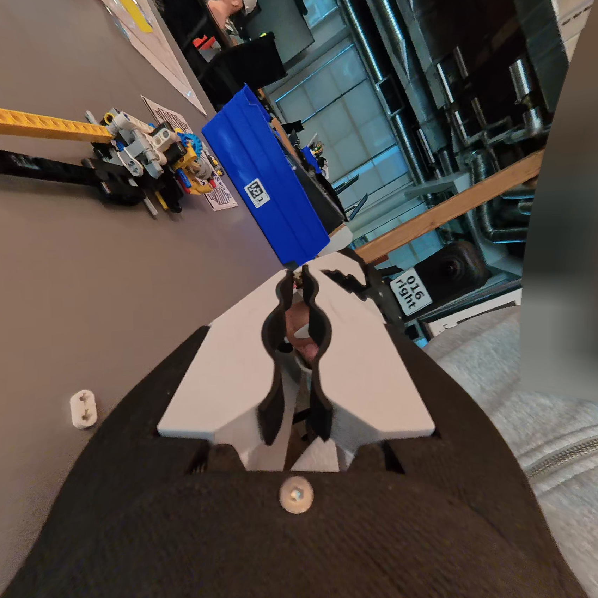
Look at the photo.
Which of these is closer to the viewer: pixel (x=171, y=199) or pixel (x=577, y=573)?
pixel (x=577, y=573)

Does pixel (x=434, y=58) sit beyond the 900 cm mark from the camera?
no

If you stretched a string from pixel (x=436, y=31) straight to pixel (x=577, y=573), how long would it be in centimetres? Digits only.
535.6

If I'm looking through this camera, how far away is pixel (x=54, y=16) in centimetres? Digits only.
24.9

please estimate depth for pixel (x=406, y=430)
Report lengths in centimetres. Digits only.
6.4

So how far away from us is pixel (x=436, y=31) in this picture in centimetres? Digits only.
371.7

What distance is pixel (x=177, y=16) from the camera at in centimetres? Digits only.
215.6

